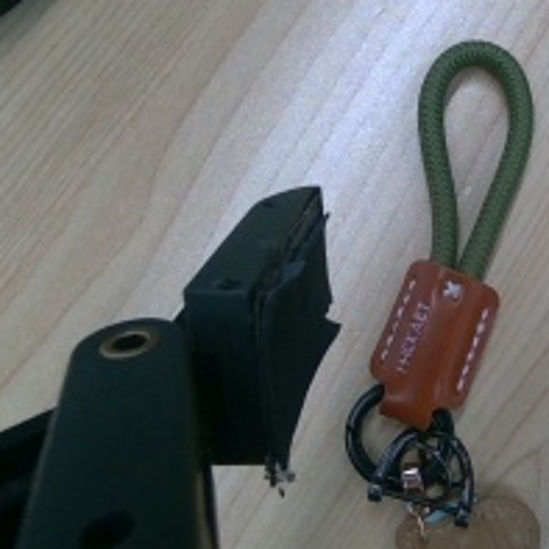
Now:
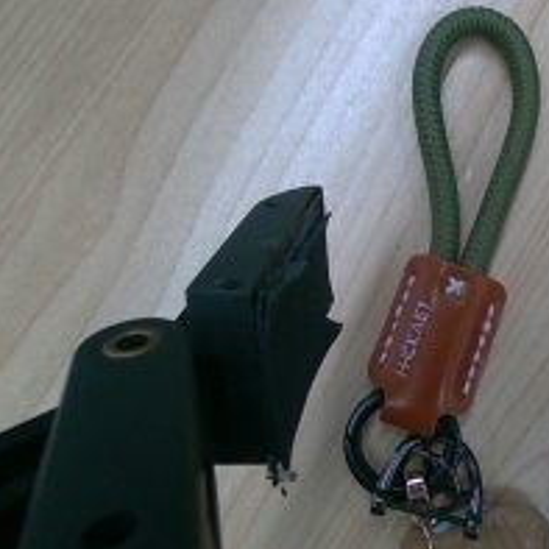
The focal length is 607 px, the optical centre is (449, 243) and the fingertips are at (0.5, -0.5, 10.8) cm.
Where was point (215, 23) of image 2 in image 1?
[243, 50]
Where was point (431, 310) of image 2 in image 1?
[430, 311]
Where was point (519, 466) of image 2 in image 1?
[509, 463]
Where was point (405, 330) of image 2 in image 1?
[405, 329]
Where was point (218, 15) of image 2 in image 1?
[246, 43]
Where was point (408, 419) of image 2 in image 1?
[406, 413]
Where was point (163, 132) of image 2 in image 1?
[191, 145]
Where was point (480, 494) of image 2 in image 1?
[471, 486]
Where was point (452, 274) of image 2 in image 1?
[450, 279]
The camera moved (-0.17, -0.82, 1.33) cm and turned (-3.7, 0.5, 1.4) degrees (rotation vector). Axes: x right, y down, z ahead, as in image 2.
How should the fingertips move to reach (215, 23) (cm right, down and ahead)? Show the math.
Same point in image 1: (243, 50)
Lens distortion: small
With the camera's turn undone = (243, 50) rotated by (3.7, -0.5, -1.4) degrees = (227, 11)
Shift in x = 227 - 215 = 12 px
Pixels from centre = 227 - 449 = -222 px
Depth = (focal length * move right - pixels from centre * move ahead) / shift = (607 * (-0.17) - (-222) * 1.33) / 12 = (-103.19 - (-295.26)) / 12 = 192.07 / 12 = 16.0 cm
Right of the camera = (x - centre x) * depth / focal length = (215 - 449) * 16.0 / 607 = -6.2 cm
Down from the camera = (y - centre y) * depth / focal length = (23 - 243) * 16.0 / 607 = -5.8 cm
From the fingertips = (right, down, depth) - fingertips = (-6.2, -5.8, 16.0) - (0.5, -0.5, 10.8) = (-6.7, -5.3, 5.2) cm
Would the fingertips close on that exact spot? no
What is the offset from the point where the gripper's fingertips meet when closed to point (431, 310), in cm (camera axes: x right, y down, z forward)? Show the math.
Same point in image 1: (430, 311)
Lens distortion: small
With the camera's turn undone = (430, 311) rotated by (3.7, -0.5, -1.4) degrees = (426, 272)
Shift in y = 272 - 310 = -38 px
Pixels from centre = 272 - 243 = 29 px
Depth = (focal length * move down - pixels from centre * move ahead) / shift = (607 * (-0.82) - 29 * 1.33) / (-38) = (-497.74 - 38.57) / (-38) = -536.31 / (-38) = 14.1 cm
Right of the camera = (x - centre x) * depth / focal length = (431 - 449) * 14.1 / 607 = -0.4 cm
Down from the camera = (y - centre y) * depth / focal length = (310 - 243) * 14.1 / 607 = 1.6 cm
From the fingertips = (right, down, depth) - fingertips = (-0.4, 1.6, 14.1) - (0.5, -0.5, 10.8) = (-0.9, 2.1, 3.3) cm
Would the fingertips close on that exact spot? no
